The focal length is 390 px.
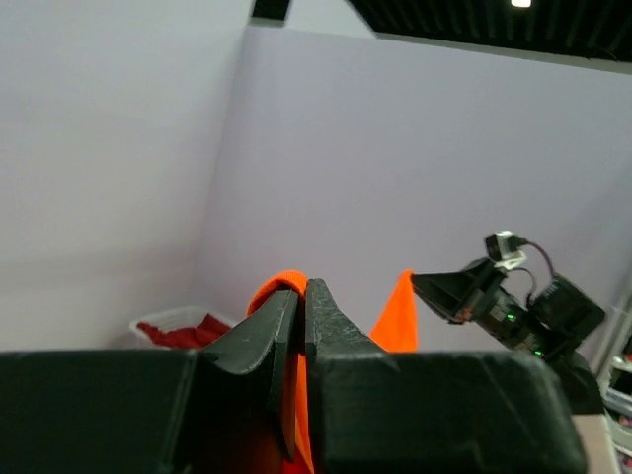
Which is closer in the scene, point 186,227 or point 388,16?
point 186,227

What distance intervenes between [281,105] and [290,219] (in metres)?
0.31

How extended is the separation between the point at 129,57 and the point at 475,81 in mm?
736

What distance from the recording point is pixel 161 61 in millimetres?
875

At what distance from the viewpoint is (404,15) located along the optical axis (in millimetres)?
3838

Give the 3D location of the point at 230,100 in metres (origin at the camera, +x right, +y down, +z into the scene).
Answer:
(-0.253, -0.408, 1.103)

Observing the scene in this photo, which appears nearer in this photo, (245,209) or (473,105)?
(473,105)

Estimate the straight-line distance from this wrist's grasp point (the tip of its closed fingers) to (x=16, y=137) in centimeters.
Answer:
77.6

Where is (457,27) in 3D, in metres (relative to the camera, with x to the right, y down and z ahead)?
(1.350, -2.094, 3.719)

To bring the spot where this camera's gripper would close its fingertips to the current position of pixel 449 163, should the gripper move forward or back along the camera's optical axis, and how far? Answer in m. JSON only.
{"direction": "forward", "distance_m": 0.705}

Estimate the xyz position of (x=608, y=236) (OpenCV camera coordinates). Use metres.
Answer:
(0.559, -0.012, 0.736)

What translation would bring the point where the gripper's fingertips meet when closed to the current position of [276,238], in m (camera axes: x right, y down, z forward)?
(-0.112, -0.028, 0.917)

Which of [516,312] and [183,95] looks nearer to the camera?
[516,312]

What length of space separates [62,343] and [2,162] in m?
0.44

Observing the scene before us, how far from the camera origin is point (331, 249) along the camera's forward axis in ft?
3.26

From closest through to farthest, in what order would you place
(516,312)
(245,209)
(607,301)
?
(516,312) < (607,301) < (245,209)

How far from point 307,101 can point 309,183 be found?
8.29 inches

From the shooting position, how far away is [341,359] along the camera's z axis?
0.113ft

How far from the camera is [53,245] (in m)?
0.80

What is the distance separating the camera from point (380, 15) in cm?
391.8

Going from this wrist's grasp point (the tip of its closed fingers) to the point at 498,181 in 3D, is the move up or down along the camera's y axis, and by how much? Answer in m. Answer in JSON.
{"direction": "up", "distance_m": 0.147}

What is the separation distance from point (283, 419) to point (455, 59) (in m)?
0.92

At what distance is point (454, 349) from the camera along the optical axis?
87.0cm

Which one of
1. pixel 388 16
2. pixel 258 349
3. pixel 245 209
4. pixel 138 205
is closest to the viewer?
pixel 258 349

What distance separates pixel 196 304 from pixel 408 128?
2.682 ft

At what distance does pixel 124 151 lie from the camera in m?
0.87

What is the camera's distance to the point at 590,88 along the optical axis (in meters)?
0.73
